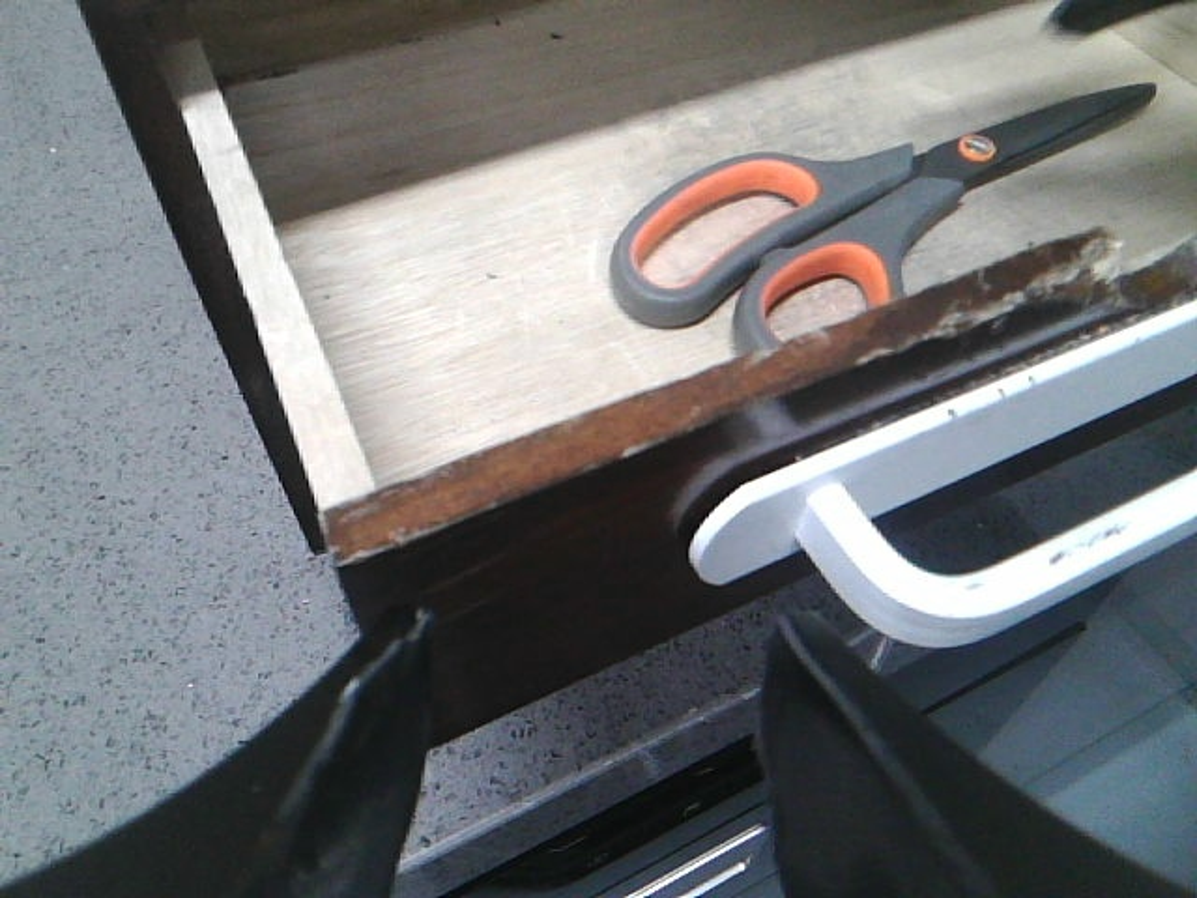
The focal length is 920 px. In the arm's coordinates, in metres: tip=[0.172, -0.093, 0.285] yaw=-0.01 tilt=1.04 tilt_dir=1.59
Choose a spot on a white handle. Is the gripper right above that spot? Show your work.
White handle: at (936, 507)
Going straight down, the gripper lands at: (599, 834)
Gap right in the image ≈ 0.068 m
Gap up in the image ≈ 0.057 m
Image right, in the arm's axes = (cos(yaw), sin(yaw)) = (cos(-0.01), sin(-0.01)) = (1.000, -0.010)
Image up, in the arm's axes = (-sin(yaw), cos(yaw)) = (0.010, 1.000)
Move = gap right × image right + gap up × image up = 0.068 × (1.000, -0.010) + 0.057 × (0.010, 1.000) = (0.069, 0.056) m
New position = tip + move = (0.172, -0.093) + (0.069, 0.056) = (0.241, -0.037) m
Length of the move = √(0.069² + 0.056²) = 0.089 m
Lined up (within 0.02 m)? 0.089 ≥ 0.02, so no
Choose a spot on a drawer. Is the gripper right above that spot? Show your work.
Drawer: at (563, 507)
Going straight down, the gripper lands at: (599, 834)
Gap right in the image ≈ -0.005 m
Gap up in the image ≈ 0.025 m
Image right, in the arm's axes = (cos(yaw), sin(yaw)) = (cos(-0.01), sin(-0.01)) = (1.000, -0.010)
Image up, in the arm's axes = (-sin(yaw), cos(yaw)) = (0.010, 1.000)
Move = gap right × image right + gap up × image up = -0.005 × (1.000, -0.010) + 0.025 × (0.010, 1.000) = (-0.005, 0.025) m
New position = tip + move = (0.172, -0.093) + (-0.005, 0.025) = (0.167, -0.068) m
Length of the move = √((-0.005)² + 0.025²) = 0.025 m
Lined up (within 0.02 m)? 0.025 ≥ 0.02, so no
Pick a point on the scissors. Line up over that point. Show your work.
Scissors: at (842, 214)
Going straight down, the gripper lands at: (599, 834)
Gap right in the image ≈ 0.069 m
Gap up in the image ≈ 0.166 m
Image right, in the arm's axes = (cos(yaw), sin(yaw)) = (cos(-0.01), sin(-0.01)) = (1.000, -0.010)
Image up, in the arm's axes = (-sin(yaw), cos(yaw)) = (0.010, 1.000)
Move = gap right × image right + gap up × image up = 0.069 × (1.000, -0.010) + 0.166 × (0.010, 1.000) = (0.071, 0.165) m
New position = tip + move = (0.172, -0.093) + (0.071, 0.165) = (0.243, 0.072) m
Length of the move = √(0.071² + 0.165²) = 0.180 m
Lined up already (within 0.02 m)? 0.180 ≥ 0.02, so no
